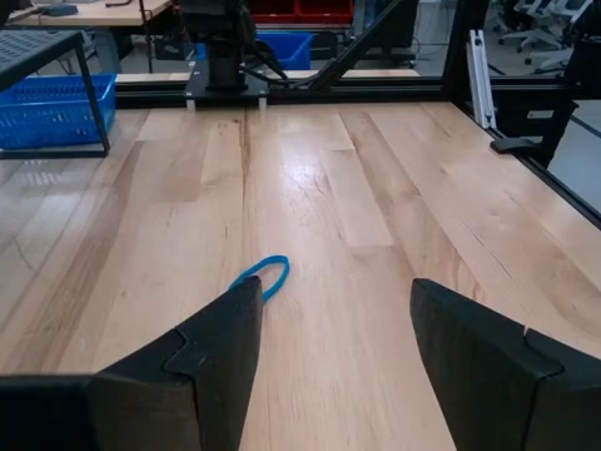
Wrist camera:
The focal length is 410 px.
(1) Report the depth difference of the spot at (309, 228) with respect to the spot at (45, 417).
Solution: It's 13.4 inches farther away.
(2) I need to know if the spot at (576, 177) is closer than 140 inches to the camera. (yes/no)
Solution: yes
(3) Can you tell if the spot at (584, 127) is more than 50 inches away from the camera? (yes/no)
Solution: yes
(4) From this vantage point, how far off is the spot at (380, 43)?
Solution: It's roughly 23.9 inches from the lens.
